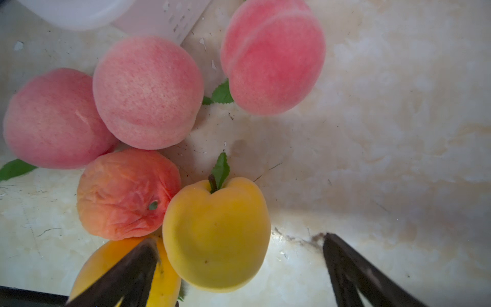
does the gripper's pointing line pass within 4.2 cm of the plain yellow peach
Yes or no?
Yes.

Is the gripper going to be short of the plain yellow peach even after moving 3 cm in the direction it points? Yes or no?
No.

